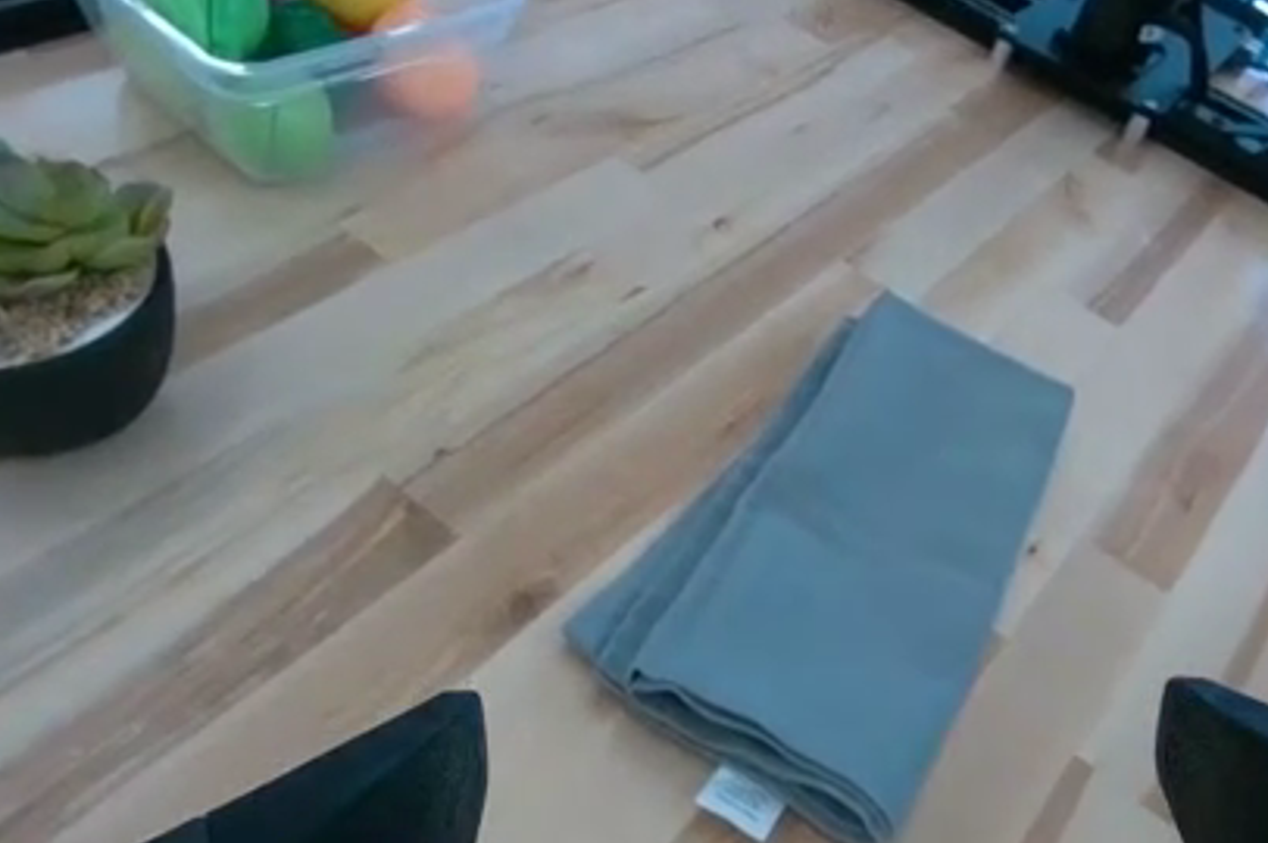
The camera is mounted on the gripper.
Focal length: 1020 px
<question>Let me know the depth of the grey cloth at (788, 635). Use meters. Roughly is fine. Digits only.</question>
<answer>0.35</answer>
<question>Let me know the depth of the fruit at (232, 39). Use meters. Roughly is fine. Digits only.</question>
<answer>0.43</answer>
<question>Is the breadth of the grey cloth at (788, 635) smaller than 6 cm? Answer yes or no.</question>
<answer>no</answer>
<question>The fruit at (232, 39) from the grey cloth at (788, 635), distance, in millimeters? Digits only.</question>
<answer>350</answer>
